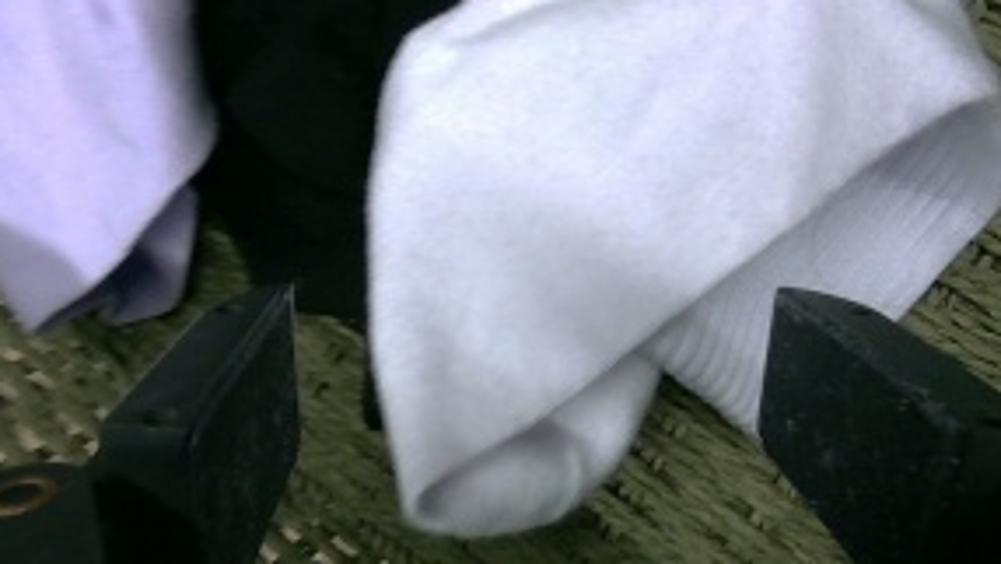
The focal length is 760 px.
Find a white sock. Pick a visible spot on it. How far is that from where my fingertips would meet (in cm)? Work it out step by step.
Where the fingertips would meet: at (524, 334), depth ≈ 11.2 cm
White sock: at (694, 124), depth ≈ 12.7 cm
Ahead = object depth - fingertip depth = 12.7 - 11.2 = 1.5 cm
Right of the fingertips ≈ 3.0 cm
Down from the fingertips ≈ -3.4 cm
Distance = √(ahead² + right² + down²) = √(1.5² + 3.0² + (-3.4)²) = 4.8 cm
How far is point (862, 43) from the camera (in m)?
0.115
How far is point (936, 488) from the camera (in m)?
0.068
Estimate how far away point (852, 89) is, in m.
0.115
